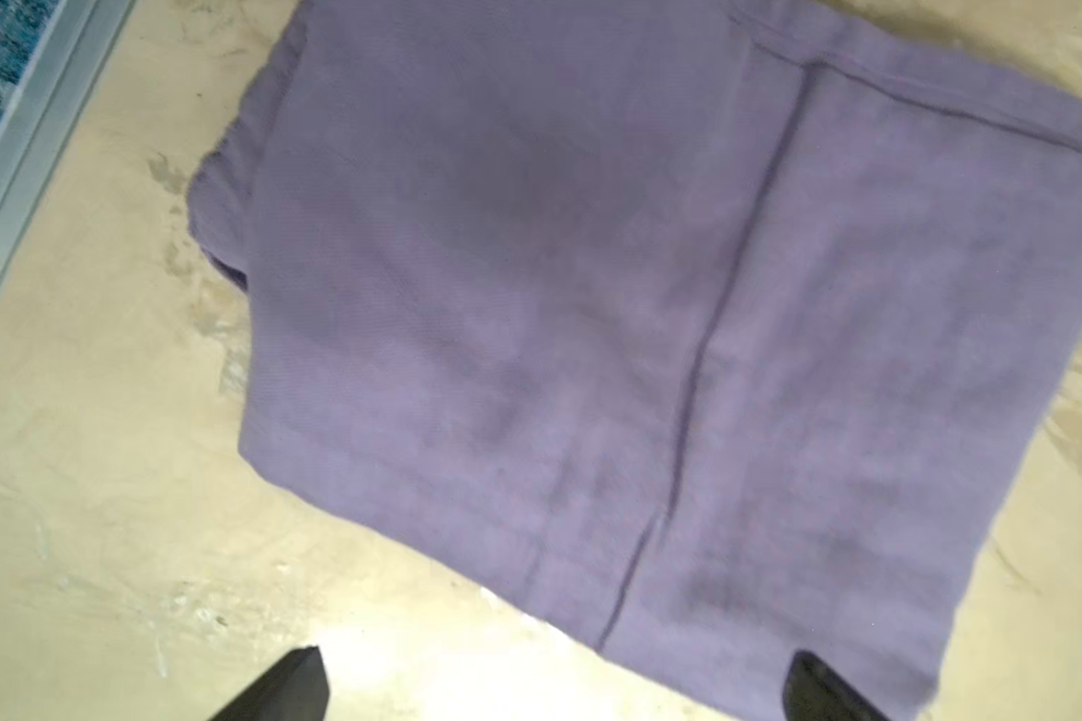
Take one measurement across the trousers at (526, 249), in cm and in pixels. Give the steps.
Real span ≈ 32.7 cm
Edge pixels: (229, 126), (1024, 455)
Span in the image = √((1024 − 229)² + (455 − 126)²) = 860 px
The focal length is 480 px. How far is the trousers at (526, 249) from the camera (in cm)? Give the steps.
Distance from the camera = focal length × real span ÷ span in the image = 480 × 32.7 ÷ 860 = 18.3 cm
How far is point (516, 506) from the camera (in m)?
0.183
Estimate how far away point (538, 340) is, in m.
0.182
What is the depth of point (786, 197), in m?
0.192
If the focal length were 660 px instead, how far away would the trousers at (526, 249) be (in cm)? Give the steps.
Distance from the camera = focal length × real span ÷ span in the image = 660 × 32.7 ÷ 860 = 25.1 cm
